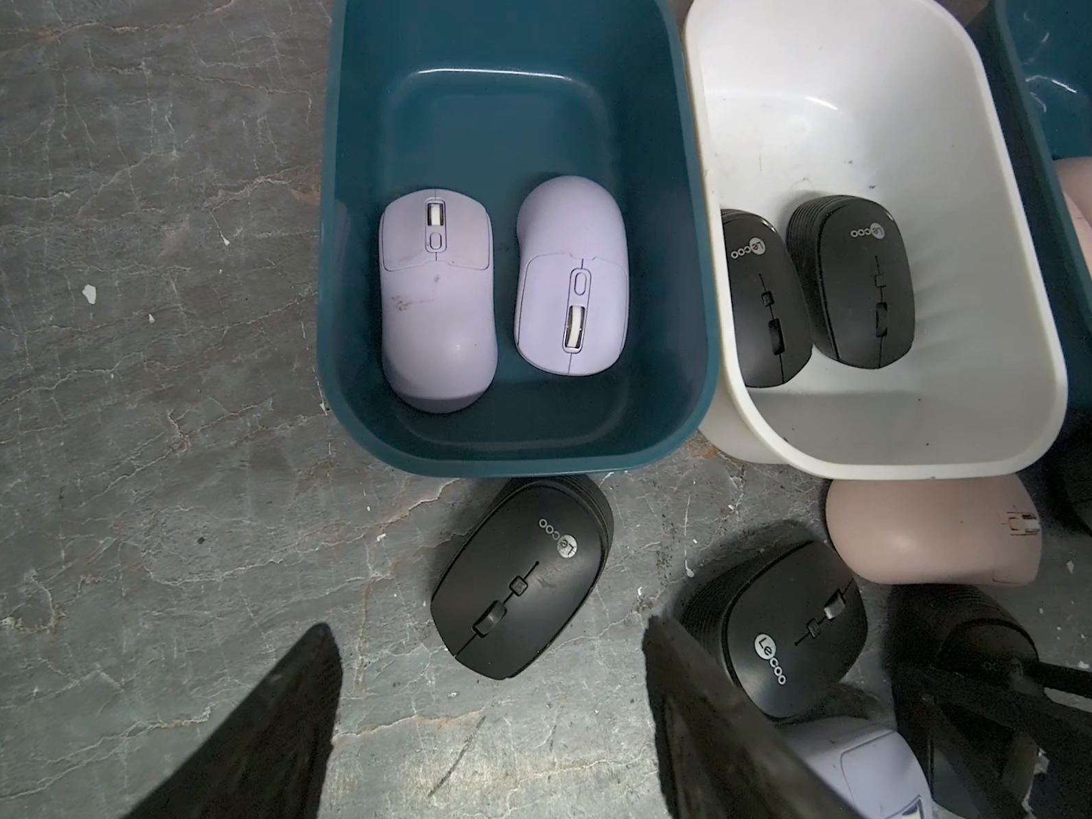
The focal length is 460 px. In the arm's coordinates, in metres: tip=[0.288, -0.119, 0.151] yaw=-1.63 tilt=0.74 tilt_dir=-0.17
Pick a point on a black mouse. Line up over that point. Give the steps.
Black mouse: pixel (524, 570)
Going straight down, the gripper lands at: (470, 589)
Gap right in the picture ≈ 0.024 m
Gap up in the picture ≈ 0.007 m
Picture right, in the arm's axes = (cos(yaw), sin(yaw)) = (cos(-1.63), sin(-1.63)) = (-0.059, -0.998)
Picture up, in the arm's axes = (-sin(yaw), cos(yaw)) = (0.998, -0.059)
Move = gap right · picture right + gap up · picture up = 0.024 · (-0.059, -0.998) + 0.007 · (0.998, -0.059) = (0.006, -0.024) m
New position = tip + move = (0.288, -0.119) + (0.006, -0.024) = (0.294, -0.143) m
Distance to move = √(0.006² + (-0.024)²) = 0.025 m
Lined up to begin with (within 0.02 m)? 0.025 ≥ 0.02, so no
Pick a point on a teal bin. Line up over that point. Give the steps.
Teal bin: pixel (483, 98)
Going straight down, the gripper lands at: (470, 589)
Gap right in the picture ≈ 0.007 m
Gap up in the picture ≈ 0.261 m
Picture right, in the arm's axes = (cos(yaw), sin(yaw)) = (cos(-1.63), sin(-1.63)) = (-0.059, -0.998)
Picture up, in the arm's axes = (-sin(yaw), cos(yaw)) = (0.998, -0.059)
Move = gap right · picture right + gap up · picture up = 0.007 · (-0.059, -0.998) + 0.261 · (0.998, -0.059) = (0.260, -0.022) m
New position = tip + move = (0.288, -0.119) + (0.260, -0.022) = (0.548, -0.141) m
Distance to move = √(0.260² + (-0.022)²) = 0.261 m
Lined up to begin with (within 0.02 m)? 0.261 ≥ 0.02, so no
